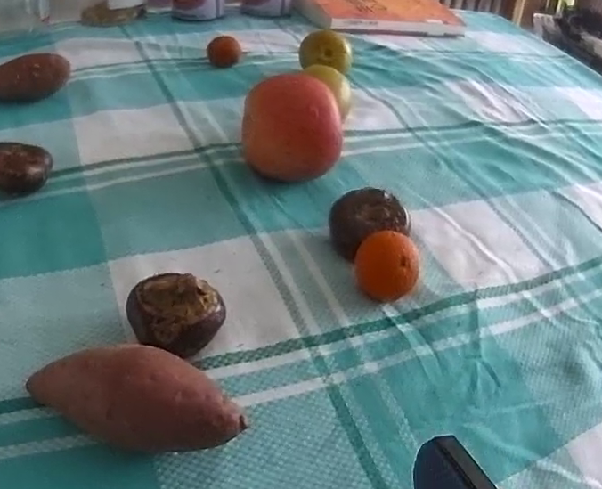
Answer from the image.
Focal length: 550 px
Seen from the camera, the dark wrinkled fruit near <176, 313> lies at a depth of 0.225 meters.
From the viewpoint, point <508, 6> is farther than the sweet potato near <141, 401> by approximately 1.771 meters.
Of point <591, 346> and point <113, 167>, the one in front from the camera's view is point <591, 346>.
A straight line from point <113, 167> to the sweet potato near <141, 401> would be 0.204 meters long.
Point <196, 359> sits 0.233 meters from the camera.
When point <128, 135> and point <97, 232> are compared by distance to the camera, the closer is point <97, 232>.
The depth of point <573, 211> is 0.385 meters.
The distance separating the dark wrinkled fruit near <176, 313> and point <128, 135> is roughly 0.196 meters.
